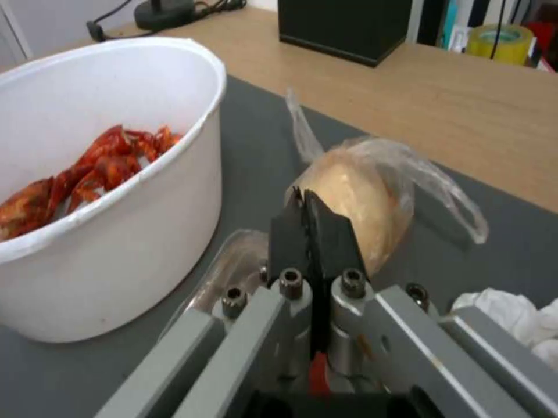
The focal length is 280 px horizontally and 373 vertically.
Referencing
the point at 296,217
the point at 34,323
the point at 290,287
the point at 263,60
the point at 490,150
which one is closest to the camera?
the point at 290,287

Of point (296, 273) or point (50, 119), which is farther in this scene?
point (50, 119)

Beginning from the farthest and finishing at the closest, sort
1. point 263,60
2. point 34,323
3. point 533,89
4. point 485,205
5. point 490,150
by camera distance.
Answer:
point 263,60, point 533,89, point 490,150, point 485,205, point 34,323

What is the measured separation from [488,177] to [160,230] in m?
0.30

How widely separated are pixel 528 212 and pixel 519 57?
579mm

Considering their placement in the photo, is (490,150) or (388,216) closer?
(388,216)

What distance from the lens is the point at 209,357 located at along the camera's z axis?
74mm

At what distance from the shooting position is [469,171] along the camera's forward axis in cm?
28.6

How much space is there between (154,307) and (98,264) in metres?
0.06

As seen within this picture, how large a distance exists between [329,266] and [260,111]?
30.8 cm

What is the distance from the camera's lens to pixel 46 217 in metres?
0.26

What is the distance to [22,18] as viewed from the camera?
33.34 inches

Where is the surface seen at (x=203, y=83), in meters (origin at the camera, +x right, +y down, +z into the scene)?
(-0.069, -0.084, 0.258)

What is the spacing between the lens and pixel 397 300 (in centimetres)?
7.6

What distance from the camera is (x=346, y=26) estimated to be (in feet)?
1.47

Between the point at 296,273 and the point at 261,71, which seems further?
the point at 261,71

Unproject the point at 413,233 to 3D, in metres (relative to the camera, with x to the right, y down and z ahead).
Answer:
(0.112, 0.017, 0.238)

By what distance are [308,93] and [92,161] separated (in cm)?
27.6

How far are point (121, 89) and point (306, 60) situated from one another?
0.29 metres

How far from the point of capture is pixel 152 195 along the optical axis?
0.16 meters

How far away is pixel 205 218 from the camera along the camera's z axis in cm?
22.3

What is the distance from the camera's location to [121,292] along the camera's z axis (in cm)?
18.5

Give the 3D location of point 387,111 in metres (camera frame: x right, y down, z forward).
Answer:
(0.137, -0.091, 0.363)
